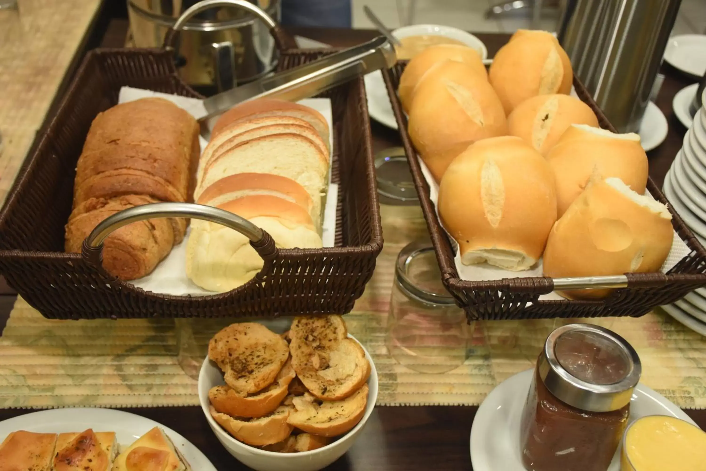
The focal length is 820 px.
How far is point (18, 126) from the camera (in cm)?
86.2
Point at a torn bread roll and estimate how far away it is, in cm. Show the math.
Location: (498, 203)
Edges: (494, 138), (503, 267)
Size in the image = sqrt((503 - 494)**2 + (267 - 138)**2) = 129 px
Real size ~ 11.1 cm
Depth = focal length * real size / size in the image = 820 * 11.1 / 129 = 70.6 cm
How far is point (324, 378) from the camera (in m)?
0.667
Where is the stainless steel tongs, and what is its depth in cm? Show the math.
Location: (304, 78)
Edges: (198, 121), (393, 49)
Size in the image = sqrt((393 - 198)**2 + (121 - 49)**2) = 208 px
Real size ~ 22.0 cm
Depth = focal length * real size / size in the image = 820 * 22.0 / 208 = 86.7 cm
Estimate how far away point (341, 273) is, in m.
0.680
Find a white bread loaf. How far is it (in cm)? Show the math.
Location: (234, 248)
Edges: (186, 270), (306, 210)
Size in the image = sqrt((306 - 186)**2 + (270 - 210)**2) = 134 px
Real size ~ 11.4 cm
Depth = focal length * real size / size in the image = 820 * 11.4 / 134 = 69.8 cm
